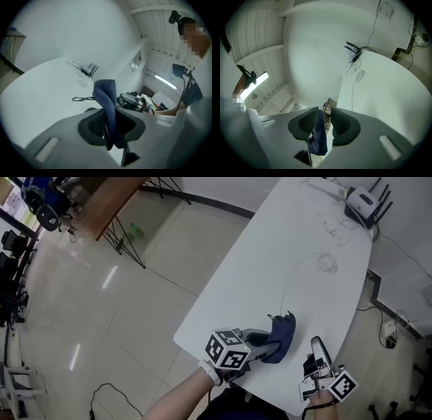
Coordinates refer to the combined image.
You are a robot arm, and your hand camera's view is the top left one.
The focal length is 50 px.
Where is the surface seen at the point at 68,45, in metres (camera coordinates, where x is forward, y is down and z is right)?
(0.531, -0.600, -0.594)

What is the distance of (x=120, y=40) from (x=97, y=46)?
55.6 cm

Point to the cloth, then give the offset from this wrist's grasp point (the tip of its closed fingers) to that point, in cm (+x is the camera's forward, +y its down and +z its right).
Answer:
(105, 94), offset (-0.8, -3.2, -1.3)

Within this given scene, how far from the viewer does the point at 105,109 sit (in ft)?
0.31

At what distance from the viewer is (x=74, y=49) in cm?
61.6

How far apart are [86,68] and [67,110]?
672mm

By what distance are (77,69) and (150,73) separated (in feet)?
11.28

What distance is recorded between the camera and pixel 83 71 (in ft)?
2.28

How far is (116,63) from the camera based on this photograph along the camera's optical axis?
1.18 m

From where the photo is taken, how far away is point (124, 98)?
0.17 metres

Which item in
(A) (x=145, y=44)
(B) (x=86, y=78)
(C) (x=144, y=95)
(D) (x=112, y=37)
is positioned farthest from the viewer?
(A) (x=145, y=44)

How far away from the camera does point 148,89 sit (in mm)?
3446

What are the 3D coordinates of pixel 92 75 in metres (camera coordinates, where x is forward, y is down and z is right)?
(1.060, -0.172, -0.340)

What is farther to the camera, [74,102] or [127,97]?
[74,102]

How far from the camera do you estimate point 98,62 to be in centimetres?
95.9

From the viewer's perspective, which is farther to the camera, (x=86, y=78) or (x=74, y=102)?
(x=86, y=78)

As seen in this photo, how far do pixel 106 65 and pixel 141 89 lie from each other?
4.20 metres

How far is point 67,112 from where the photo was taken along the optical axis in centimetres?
15.7
